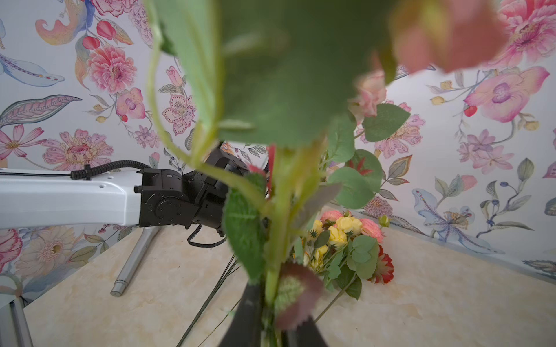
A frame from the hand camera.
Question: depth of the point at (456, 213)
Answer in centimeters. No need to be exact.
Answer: 52 cm

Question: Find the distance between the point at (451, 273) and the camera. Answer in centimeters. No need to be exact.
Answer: 48 cm

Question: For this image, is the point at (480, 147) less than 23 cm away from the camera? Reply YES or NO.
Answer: NO

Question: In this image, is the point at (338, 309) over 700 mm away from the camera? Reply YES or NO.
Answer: NO

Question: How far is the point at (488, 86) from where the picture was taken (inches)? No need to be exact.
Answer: 15 in

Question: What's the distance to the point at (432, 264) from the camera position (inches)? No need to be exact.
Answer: 20 in

